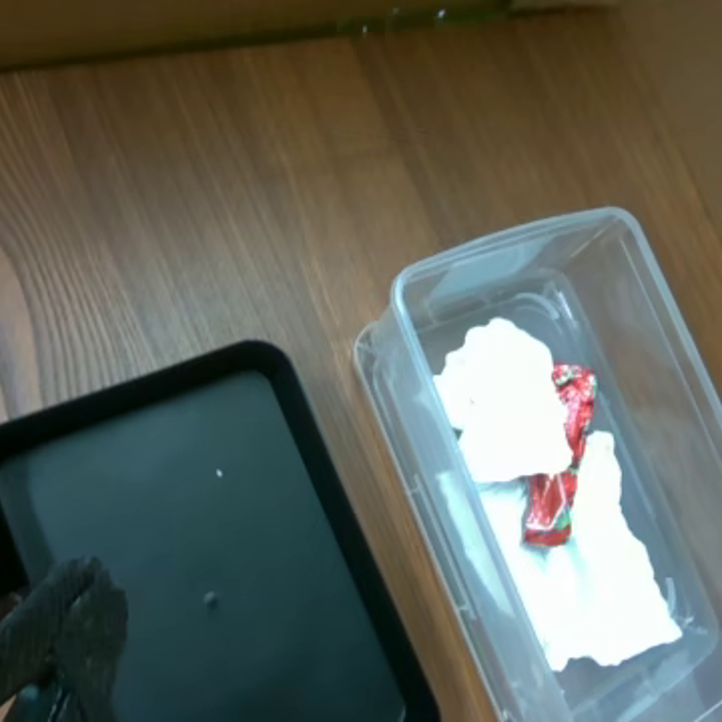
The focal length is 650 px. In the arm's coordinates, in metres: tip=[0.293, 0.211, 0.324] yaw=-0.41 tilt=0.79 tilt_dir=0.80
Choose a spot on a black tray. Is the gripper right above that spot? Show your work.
Black tray: pixel (167, 478)
Going straight down, the gripper lands at: (248, 551)
Error right in the picture ~ -0.051 m
Error up in the picture ~ 0.042 m
Picture right, in the arm's axes = (cos(yaw), sin(yaw)) = (cos(-0.41), sin(-0.41)) = (0.917, -0.399)
Picture up, in the arm's axes = (-sin(yaw), cos(yaw)) = (0.399, 0.917)
Move = error right * picture right + error up * picture up = -0.051 * (0.917, -0.399) + 0.042 * (0.399, 0.917) = (-0.030, 0.059) m
New position = tip + move = (0.293, 0.211) + (-0.030, 0.059) = (0.263, 0.270) m
Length of the move = sqrt((-0.030)**2 + 0.059**2) = 0.066 m
Lined up (within 0.02 m)? 0.066 >= 0.02, so no
